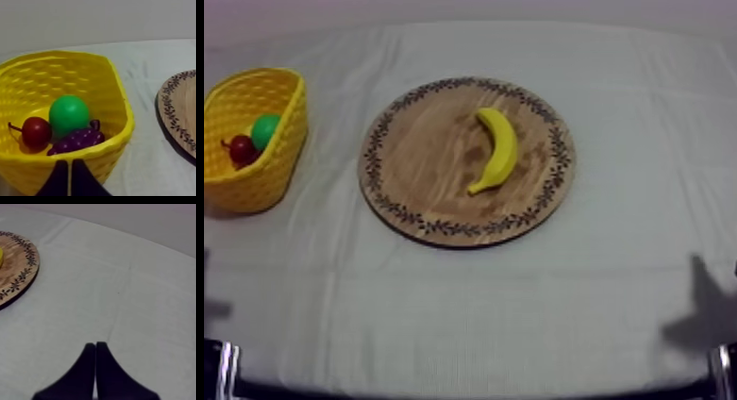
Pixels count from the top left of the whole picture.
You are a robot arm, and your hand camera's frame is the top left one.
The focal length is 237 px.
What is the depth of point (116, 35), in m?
0.684
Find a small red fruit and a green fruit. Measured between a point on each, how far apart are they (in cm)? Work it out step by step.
Small red fruit: pixel (36, 131), depth ~ 36.8 cm
Green fruit: pixel (68, 114), depth ~ 36.0 cm
Gap in the image plane ~ 5.7 cm
Depth gap = 36.8 - 36.0 = 0.8 cm
Straight-line distance = sqrt(gap in the image plane**2 + depth gap**2) = sqrt(5.7**2 + 0.8**2) = 5.8 cm
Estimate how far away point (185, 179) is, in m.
0.298
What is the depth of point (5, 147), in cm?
35.3
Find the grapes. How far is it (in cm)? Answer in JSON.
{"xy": [76, 140], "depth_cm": 31.9}
